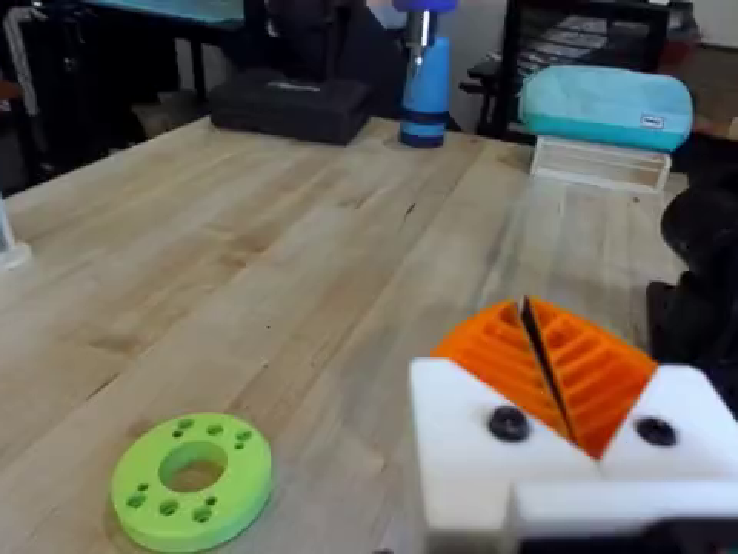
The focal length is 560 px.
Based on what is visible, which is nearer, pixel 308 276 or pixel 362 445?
pixel 362 445

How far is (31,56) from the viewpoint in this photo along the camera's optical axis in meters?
2.30

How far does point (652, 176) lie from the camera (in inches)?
30.64

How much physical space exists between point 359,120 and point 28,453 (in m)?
0.70

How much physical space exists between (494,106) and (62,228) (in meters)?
1.59

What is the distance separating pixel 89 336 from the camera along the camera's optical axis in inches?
17.98

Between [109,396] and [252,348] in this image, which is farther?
[252,348]

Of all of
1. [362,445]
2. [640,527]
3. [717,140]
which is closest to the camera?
[640,527]

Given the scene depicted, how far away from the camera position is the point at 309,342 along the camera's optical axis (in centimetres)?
46.6

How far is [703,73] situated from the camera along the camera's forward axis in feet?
5.60

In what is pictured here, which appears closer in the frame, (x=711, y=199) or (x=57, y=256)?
(x=711, y=199)

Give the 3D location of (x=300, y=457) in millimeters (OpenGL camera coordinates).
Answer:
(-44, -118, -365)

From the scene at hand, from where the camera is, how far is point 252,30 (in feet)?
5.64

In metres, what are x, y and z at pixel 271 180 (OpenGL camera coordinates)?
(-0.128, 0.127, -0.745)

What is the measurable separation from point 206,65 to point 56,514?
3.00 meters

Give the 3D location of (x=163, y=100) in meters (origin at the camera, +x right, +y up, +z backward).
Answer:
(-0.868, 0.746, -2.415)

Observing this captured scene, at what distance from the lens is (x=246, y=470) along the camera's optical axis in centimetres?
33.3

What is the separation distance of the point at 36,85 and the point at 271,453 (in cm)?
257.8

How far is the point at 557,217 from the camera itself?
0.70 m

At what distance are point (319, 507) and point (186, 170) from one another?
0.55 meters

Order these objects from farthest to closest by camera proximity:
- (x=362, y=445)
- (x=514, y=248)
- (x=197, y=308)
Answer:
(x=514, y=248) → (x=197, y=308) → (x=362, y=445)

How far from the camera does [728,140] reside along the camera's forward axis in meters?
1.52

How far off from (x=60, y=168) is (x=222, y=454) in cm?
267.1
